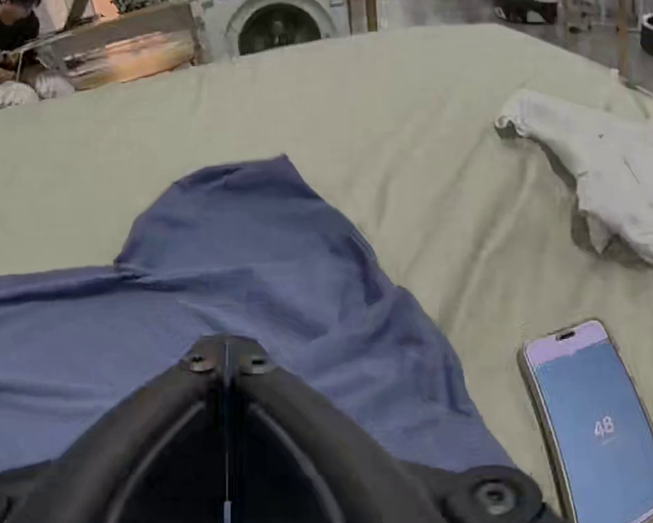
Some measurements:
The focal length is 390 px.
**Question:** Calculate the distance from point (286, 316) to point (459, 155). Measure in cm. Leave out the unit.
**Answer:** 27.8

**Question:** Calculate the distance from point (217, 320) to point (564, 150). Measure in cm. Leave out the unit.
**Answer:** 38.5

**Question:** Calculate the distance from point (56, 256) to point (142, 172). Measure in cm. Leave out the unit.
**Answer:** 17.7

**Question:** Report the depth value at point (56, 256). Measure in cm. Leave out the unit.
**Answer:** 35.4

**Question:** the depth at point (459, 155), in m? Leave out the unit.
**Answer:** 0.430

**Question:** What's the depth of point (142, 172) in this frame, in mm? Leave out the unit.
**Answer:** 474

